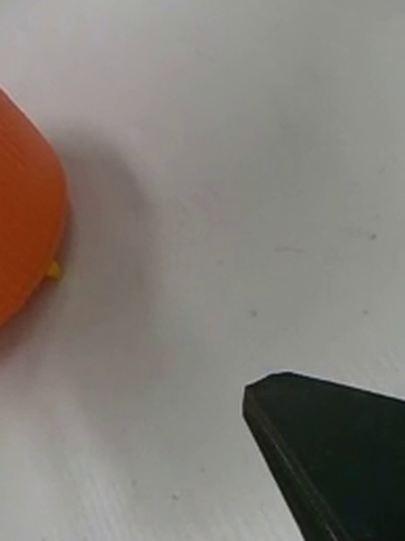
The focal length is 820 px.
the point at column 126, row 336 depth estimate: 40cm
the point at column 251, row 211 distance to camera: 40cm
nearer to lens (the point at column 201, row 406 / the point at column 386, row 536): the point at column 386, row 536
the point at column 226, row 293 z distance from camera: 39cm
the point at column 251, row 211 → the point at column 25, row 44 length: 24cm
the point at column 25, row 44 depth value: 55cm
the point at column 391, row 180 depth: 38cm
